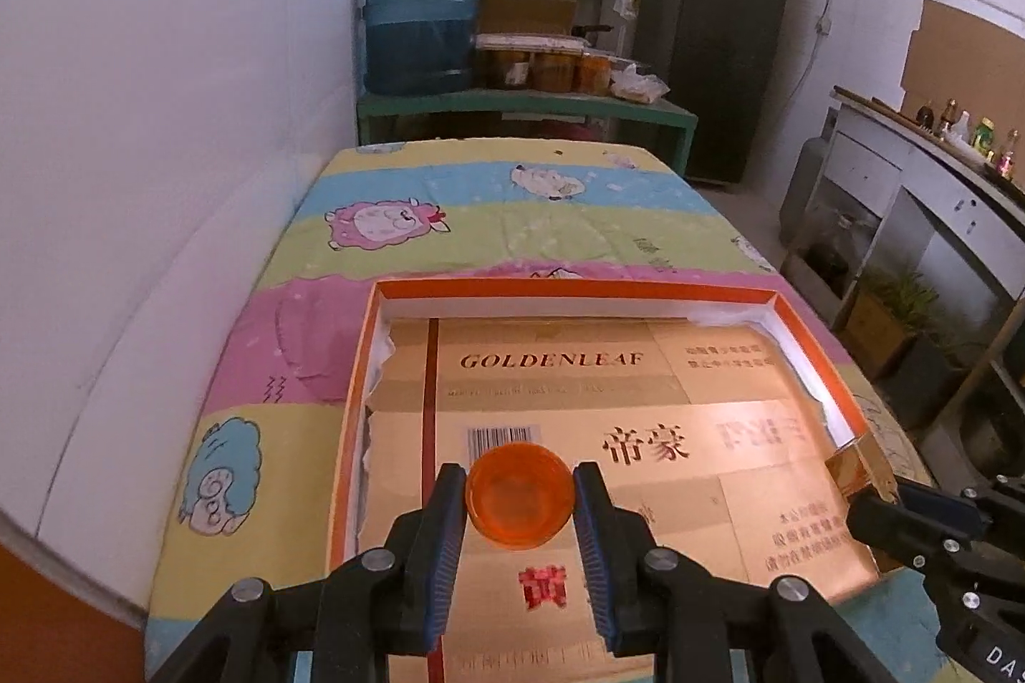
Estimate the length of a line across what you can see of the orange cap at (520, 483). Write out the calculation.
Actual span ≈ 3.0 cm
Opposite edges: (520, 442), (520, 549)
Apparent span = 549 - 442 = 107 px
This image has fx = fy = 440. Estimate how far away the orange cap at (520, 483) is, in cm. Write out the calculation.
Depth = focal length × actual span / apparent span = 440 × 3.0 / 107 = 12.3 cm
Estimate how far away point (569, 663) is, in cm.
14.8
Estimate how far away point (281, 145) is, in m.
0.385
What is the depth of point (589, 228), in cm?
40.9
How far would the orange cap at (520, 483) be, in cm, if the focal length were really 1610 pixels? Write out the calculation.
Depth = focal length × actual span / apparent span = 1610 × 3.0 / 107 = 45.1 cm
